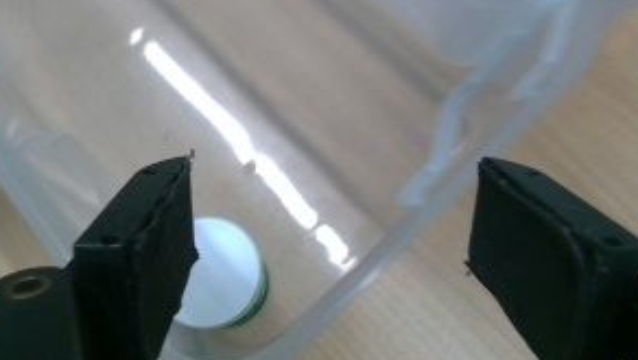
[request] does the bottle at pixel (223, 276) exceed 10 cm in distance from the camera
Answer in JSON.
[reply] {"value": true}
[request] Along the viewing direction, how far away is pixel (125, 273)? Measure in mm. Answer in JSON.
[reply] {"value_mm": 68}
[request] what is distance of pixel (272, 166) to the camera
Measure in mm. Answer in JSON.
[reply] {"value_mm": 246}
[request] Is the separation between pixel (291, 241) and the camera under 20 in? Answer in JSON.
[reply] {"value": true}
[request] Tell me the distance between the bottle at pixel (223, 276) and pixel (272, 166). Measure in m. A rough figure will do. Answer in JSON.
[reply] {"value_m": 0.09}
